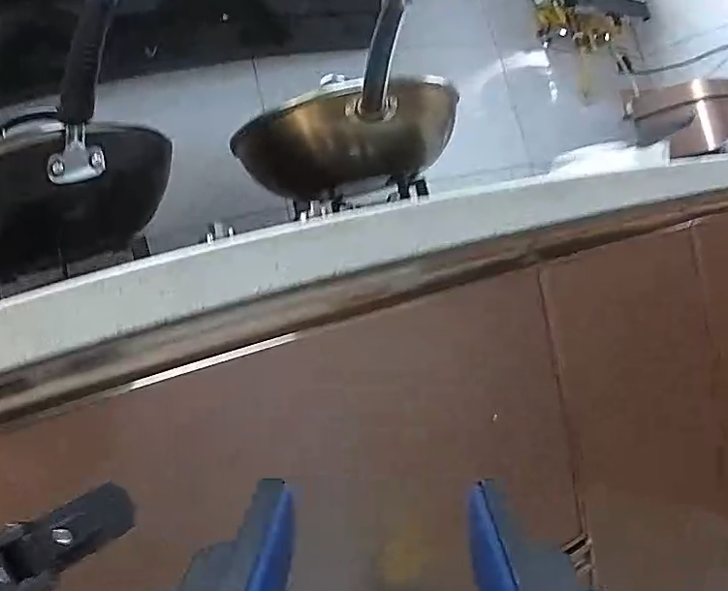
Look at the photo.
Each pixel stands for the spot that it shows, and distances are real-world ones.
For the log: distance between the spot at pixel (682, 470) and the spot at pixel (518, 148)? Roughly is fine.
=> ~33 inches
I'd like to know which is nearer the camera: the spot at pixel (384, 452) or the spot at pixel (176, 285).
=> the spot at pixel (176, 285)
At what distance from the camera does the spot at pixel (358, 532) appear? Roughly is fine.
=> ~18 inches
